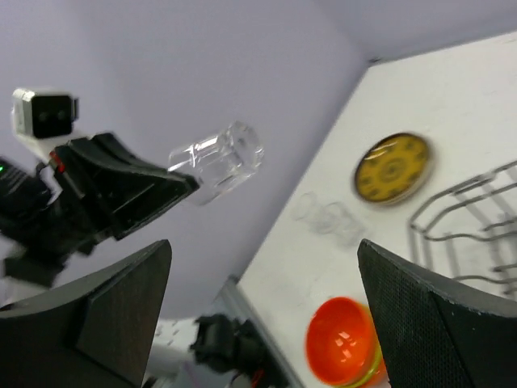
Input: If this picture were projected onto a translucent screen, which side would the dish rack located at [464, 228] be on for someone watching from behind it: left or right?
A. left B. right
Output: A
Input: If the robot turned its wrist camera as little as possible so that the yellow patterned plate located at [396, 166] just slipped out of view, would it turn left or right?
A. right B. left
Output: B
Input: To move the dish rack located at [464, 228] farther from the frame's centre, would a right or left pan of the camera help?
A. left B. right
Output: A
